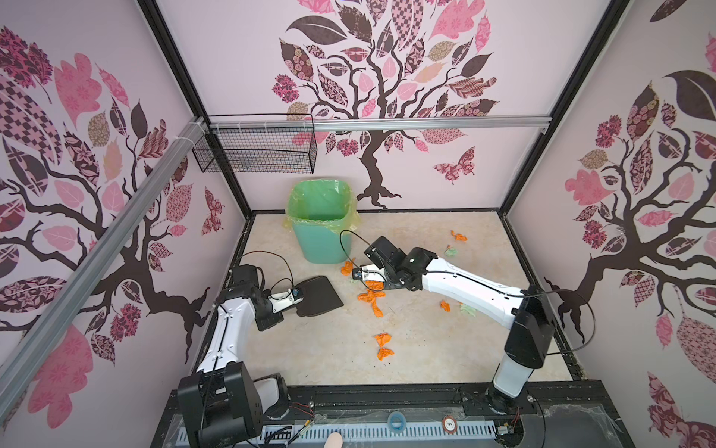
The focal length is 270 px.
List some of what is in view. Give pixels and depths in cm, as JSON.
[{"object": "black wire basket", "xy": [293, 150], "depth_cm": 81.9}, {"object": "black base rail", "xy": [313, 408], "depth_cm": 74.5}]
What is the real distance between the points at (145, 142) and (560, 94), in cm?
123.4
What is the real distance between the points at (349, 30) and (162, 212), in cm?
72.1
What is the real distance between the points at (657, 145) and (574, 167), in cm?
22.9
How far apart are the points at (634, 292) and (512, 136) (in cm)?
63.2
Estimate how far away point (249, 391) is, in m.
0.435
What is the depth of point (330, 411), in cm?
74.7
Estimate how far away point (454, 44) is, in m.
0.777
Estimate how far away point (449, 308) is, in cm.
93.3
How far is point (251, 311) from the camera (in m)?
0.576
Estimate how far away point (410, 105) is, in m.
0.913
